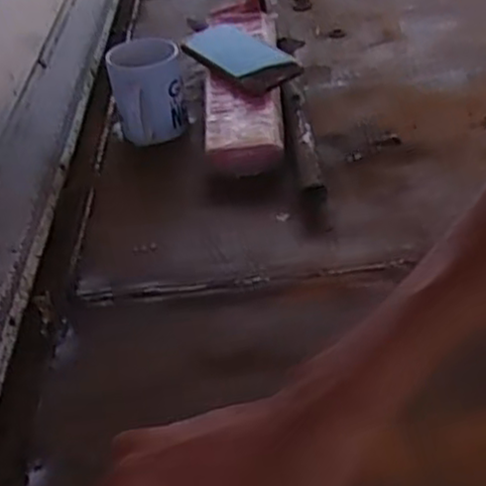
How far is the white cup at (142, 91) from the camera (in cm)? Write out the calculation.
Endpoints: (139, 38), (157, 144)
True size: about 12.4 cm
Apparent size = sqrt((157 - 139)^2 + (144 - 38)^2) = 108 px
Focal length: about 750 px
Distance = focal length * true size / apparent size = 750 * 12.4 / 108 = 86.1 cm
